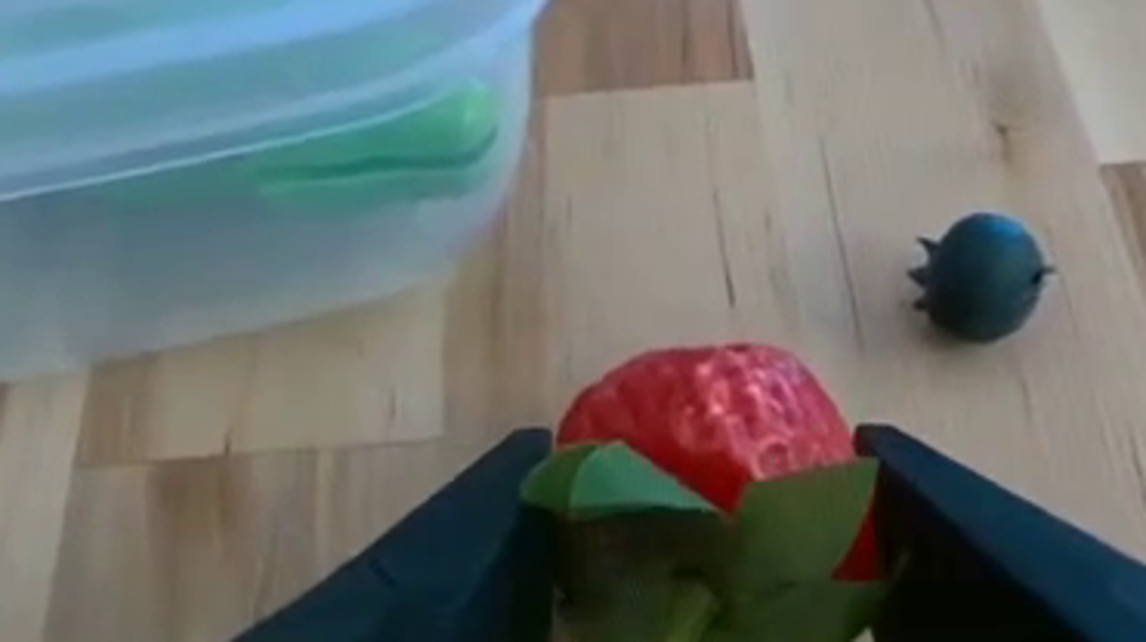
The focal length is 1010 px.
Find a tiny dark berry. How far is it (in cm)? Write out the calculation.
Location: (983, 273)
Edges: (917, 310), (1039, 250)
Span in the image = sqrt((1039 - 917)^2 + (310 - 250)^2) = 136 px
Actual span: about 1.5 cm
Distance from the camera = focal length * actual span / span in the image = 1010 * 1.5 / 136 = 11.1 cm
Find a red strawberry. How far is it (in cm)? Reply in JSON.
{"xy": [718, 458], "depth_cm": 9.2}
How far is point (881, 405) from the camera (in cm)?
11.9
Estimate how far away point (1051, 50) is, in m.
0.144
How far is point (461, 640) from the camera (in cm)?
6.7
